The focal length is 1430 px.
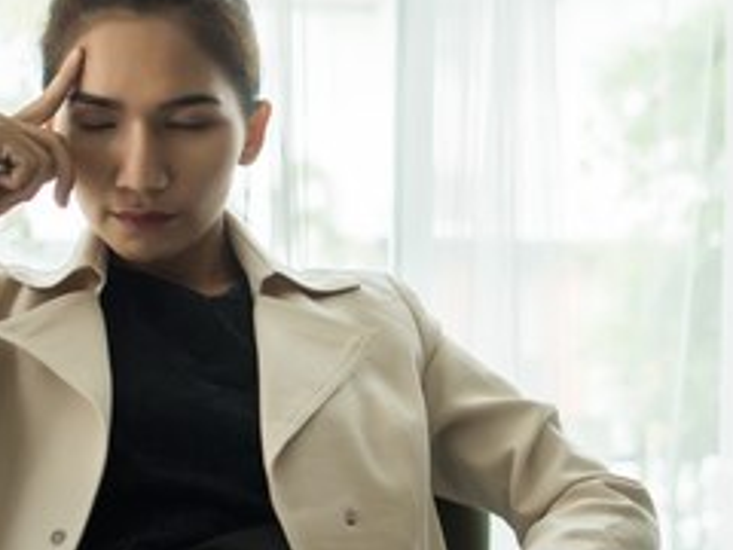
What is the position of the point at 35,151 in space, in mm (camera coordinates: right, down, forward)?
(-323, -120, 1412)

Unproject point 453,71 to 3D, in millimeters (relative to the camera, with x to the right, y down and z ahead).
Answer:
(144, -335, 2370)

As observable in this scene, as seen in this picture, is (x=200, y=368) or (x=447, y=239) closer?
(x=200, y=368)

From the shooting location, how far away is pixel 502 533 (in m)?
2.19

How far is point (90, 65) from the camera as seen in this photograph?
146 cm

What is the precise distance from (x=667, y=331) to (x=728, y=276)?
14 centimetres

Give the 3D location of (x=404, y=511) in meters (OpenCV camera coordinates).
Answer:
(0.04, 0.23, 1.39)

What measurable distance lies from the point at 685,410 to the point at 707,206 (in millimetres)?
357

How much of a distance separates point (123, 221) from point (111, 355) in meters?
0.14

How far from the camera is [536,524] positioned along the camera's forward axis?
143cm

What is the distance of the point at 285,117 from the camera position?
225 cm

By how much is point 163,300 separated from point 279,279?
124mm

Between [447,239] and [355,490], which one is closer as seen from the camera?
[355,490]

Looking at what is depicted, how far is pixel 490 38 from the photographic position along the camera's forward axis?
2378 mm

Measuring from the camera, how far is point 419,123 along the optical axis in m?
2.39

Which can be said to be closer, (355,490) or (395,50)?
(355,490)

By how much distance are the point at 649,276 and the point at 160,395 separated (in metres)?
1.25

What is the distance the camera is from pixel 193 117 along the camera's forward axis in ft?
4.77

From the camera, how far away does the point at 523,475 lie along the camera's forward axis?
1.46 metres

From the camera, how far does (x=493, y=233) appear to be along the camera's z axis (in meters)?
2.33

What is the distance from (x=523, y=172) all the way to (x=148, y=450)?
3.83 feet
